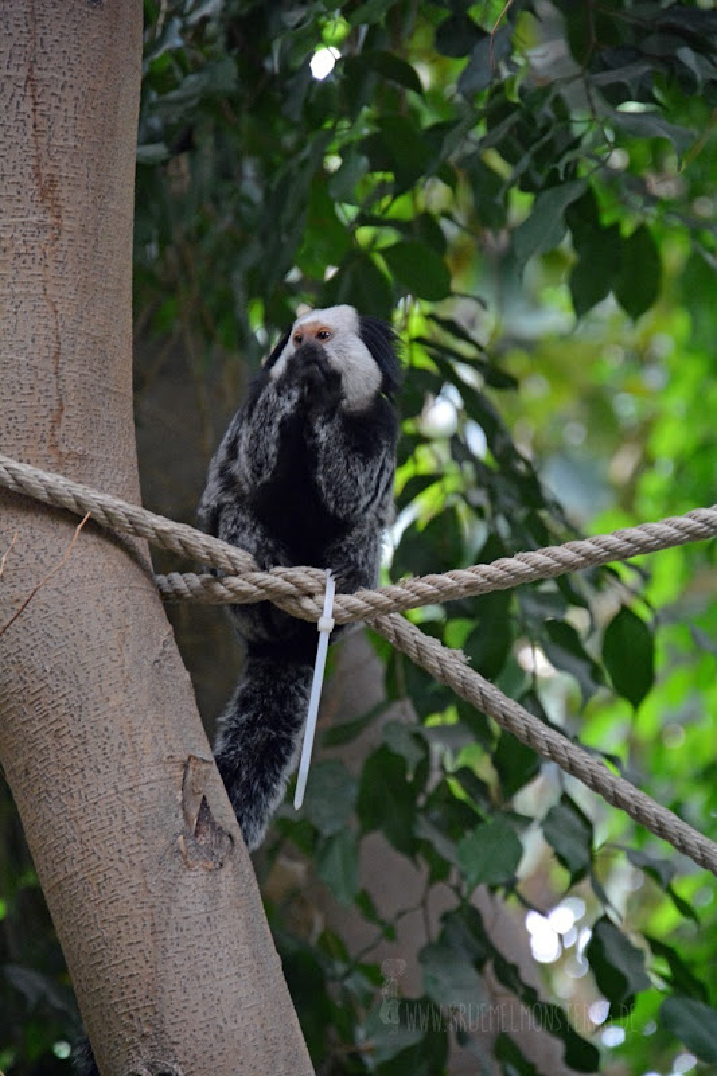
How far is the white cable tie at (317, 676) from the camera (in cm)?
419.7
